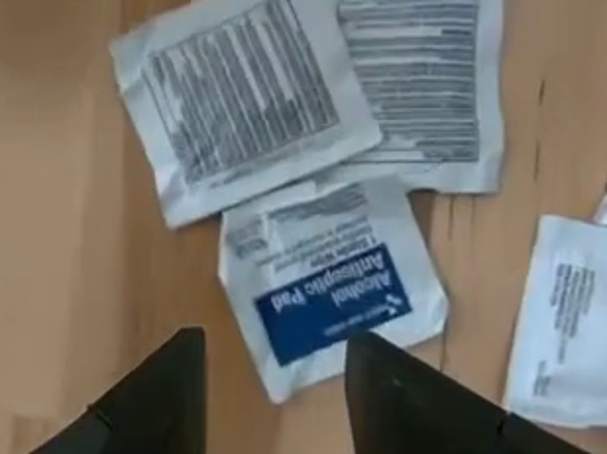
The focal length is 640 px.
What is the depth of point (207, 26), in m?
0.158
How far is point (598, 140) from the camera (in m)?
0.156
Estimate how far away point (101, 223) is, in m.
0.162
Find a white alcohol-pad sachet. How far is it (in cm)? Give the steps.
Pixel: (236, 79)
Endpoints: (137, 131), (346, 50)
Size in the image = √((346 - 137)² + (131 - 50)²) = 224 px
True size ≈ 5.5 cm
Distance from the camera = focal length · true size / size in the image = 640 · 5.5 / 224 = 15.7 cm
